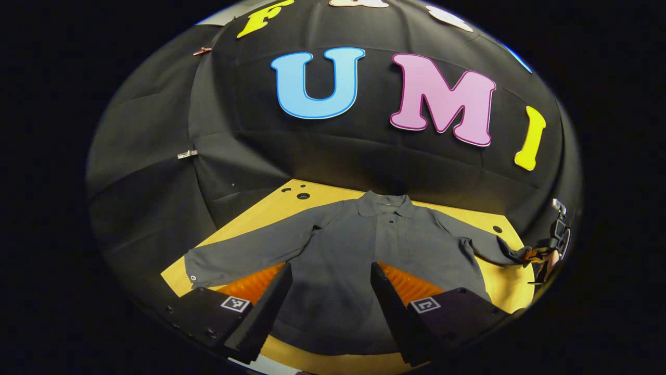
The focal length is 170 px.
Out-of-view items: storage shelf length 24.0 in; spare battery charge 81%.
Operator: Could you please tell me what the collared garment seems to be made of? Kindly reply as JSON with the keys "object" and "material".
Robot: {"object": "collared garment", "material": "fabric"}
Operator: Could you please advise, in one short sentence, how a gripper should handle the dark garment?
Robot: Please pinch the fabric gently at an edge, such as a sleeve cuff, and move it slowly to avoid pulling or creasing it.
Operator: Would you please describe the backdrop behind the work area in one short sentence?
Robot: The backdrop is dark cloth-like material with large colourful letters on it.
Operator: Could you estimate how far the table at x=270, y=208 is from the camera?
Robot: 59.0 cm.
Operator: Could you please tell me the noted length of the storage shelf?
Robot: 24.0 in
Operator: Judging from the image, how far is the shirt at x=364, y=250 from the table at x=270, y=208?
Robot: 38.2 cm.
